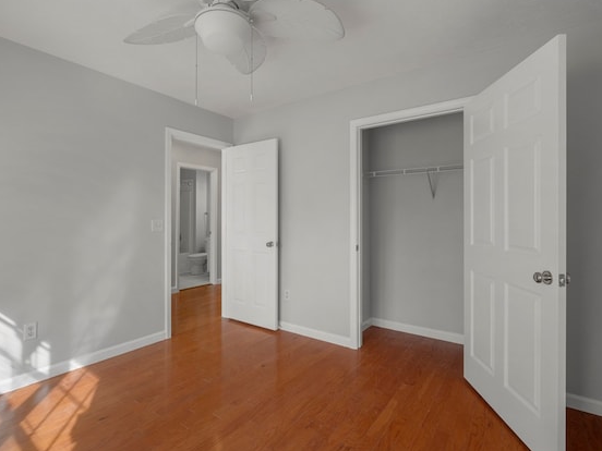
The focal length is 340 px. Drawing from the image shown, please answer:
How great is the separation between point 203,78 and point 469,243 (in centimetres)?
261

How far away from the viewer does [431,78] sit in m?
2.82

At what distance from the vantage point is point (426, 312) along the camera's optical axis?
3545mm

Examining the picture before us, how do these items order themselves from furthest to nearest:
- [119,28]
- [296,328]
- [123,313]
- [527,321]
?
1. [296,328]
2. [123,313]
3. [119,28]
4. [527,321]

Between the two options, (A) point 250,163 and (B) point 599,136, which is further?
(A) point 250,163

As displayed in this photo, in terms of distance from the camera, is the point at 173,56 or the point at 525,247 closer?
the point at 525,247

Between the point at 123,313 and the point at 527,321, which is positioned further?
the point at 123,313

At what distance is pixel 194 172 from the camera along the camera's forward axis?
24.4 ft

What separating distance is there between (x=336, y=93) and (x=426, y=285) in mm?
2183

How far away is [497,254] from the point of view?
2.11 meters

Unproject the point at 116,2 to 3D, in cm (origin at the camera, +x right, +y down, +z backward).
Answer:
(-109, -132, -195)

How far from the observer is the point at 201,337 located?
3.45 m

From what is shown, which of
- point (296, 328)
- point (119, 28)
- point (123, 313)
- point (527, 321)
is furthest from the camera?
point (296, 328)

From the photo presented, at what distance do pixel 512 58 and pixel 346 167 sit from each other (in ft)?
4.91

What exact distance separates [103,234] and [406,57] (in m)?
2.94

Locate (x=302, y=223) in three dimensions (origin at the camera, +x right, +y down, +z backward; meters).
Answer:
(0.02, -0.02, -3.59)

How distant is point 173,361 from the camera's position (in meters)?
2.88

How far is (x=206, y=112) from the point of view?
3.81m

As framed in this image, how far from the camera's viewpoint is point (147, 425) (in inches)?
77.8

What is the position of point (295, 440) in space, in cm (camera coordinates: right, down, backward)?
(-3, 120, -186)

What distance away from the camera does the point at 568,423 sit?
6.86ft

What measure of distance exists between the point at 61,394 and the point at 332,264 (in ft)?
7.87

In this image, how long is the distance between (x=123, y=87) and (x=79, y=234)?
1.39m
